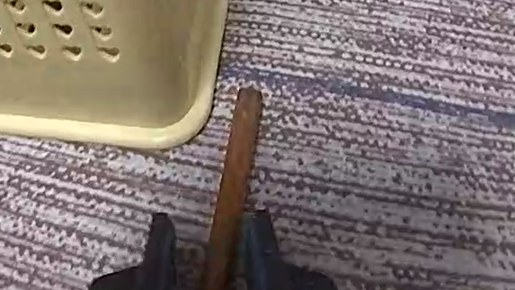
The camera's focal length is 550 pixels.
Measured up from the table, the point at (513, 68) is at 0.000 m.
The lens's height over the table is 0.127 m.
